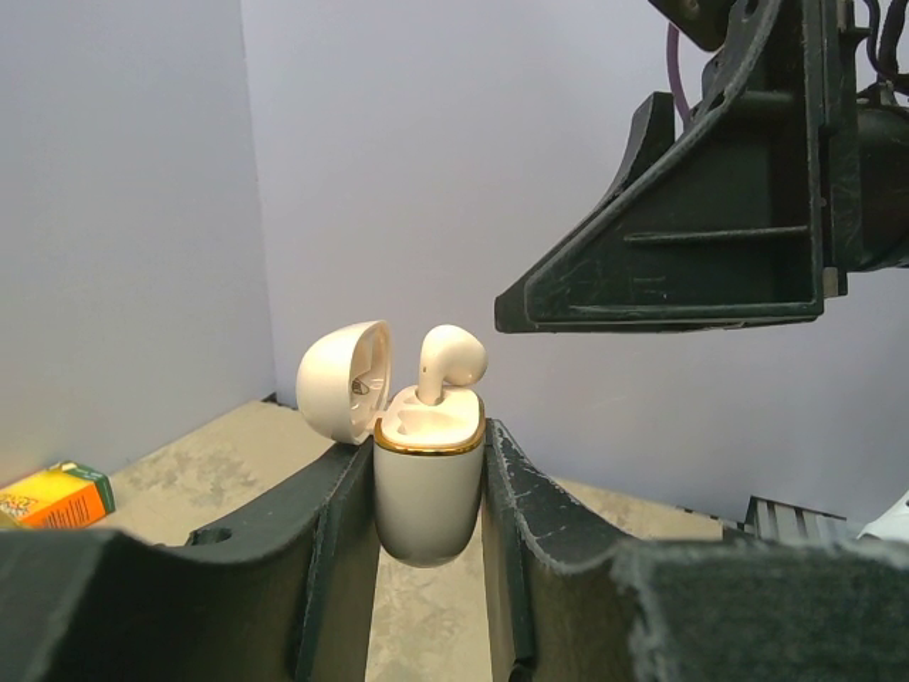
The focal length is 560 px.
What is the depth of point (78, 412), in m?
0.634
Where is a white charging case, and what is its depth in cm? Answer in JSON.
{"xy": [428, 448], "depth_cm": 10.5}
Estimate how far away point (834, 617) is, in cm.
3.1
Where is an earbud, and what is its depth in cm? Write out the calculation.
Position in the image: (452, 355)
Endpoints: (421, 363), (484, 370)
Apparent span = sqrt((484 - 421)^2 + (370 - 363)^2) = 63 px
Physical span: about 1.7 cm
Distance from the camera = focal length * physical span / apparent span = 560 * 1.7 / 63 = 15.1 cm
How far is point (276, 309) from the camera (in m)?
0.891
